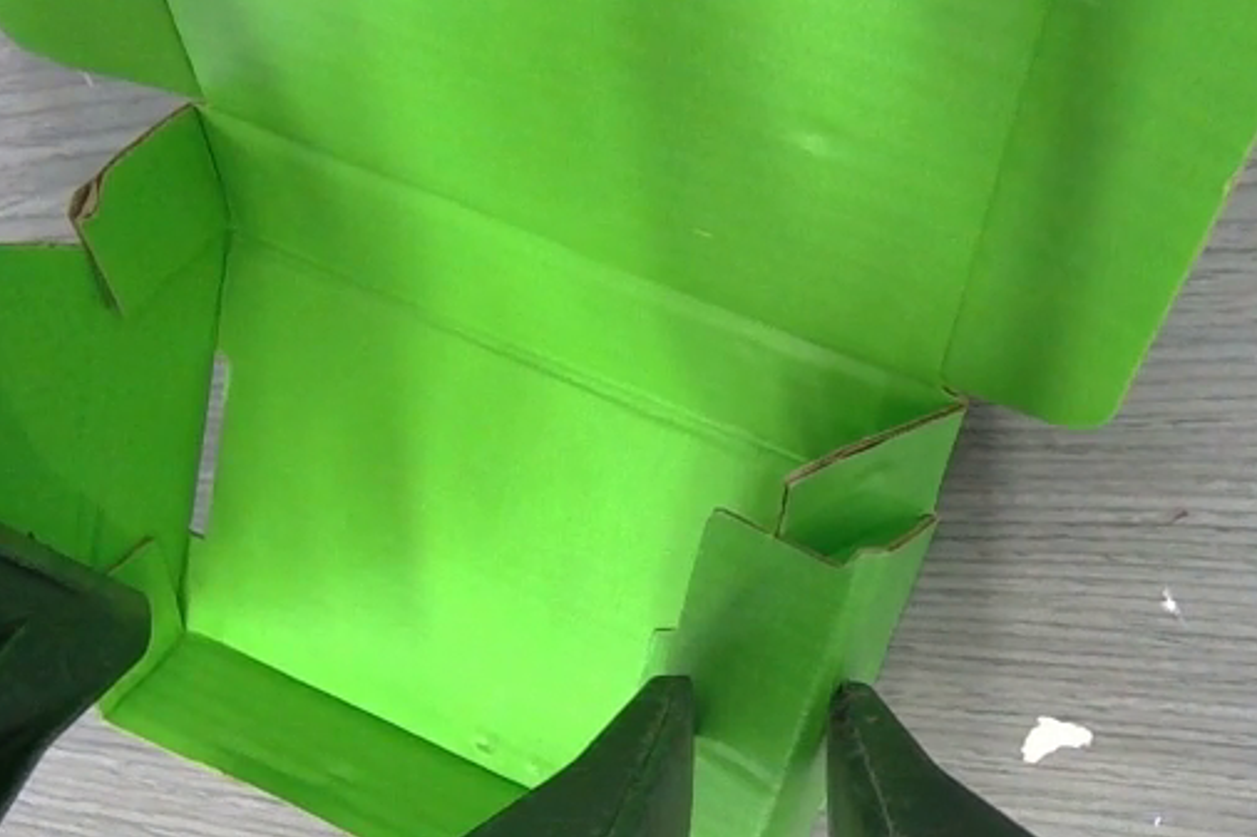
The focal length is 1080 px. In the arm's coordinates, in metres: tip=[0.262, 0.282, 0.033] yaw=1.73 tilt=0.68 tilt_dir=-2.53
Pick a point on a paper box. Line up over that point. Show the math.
Paper box: pixel (602, 239)
Spot straight below the gripper: (755, 707)
Error right in the image: about -0.021 m
Error up in the image: about 0.062 m
Image right, in the arm's axes = (cos(yaw), sin(yaw)) = (cos(1.73), sin(1.73)) = (-0.159, 0.987)
Image up, in the arm's axes = (-sin(yaw), cos(yaw)) = (-0.987, -0.159)
Move = error right * image right + error up * image up = -0.021 * (-0.159, 0.987) + 0.062 * (-0.987, -0.159) = (-0.058, -0.031) m
Target = tip + move = (0.262, 0.282) + (-0.058, -0.031) = (0.204, 0.251) m
Distance to move = sqrt((-0.058)^2 + (-0.031)^2) = 0.066 m
Lined up to begin with (within 0.02 m)? 0.066 >= 0.02, so no
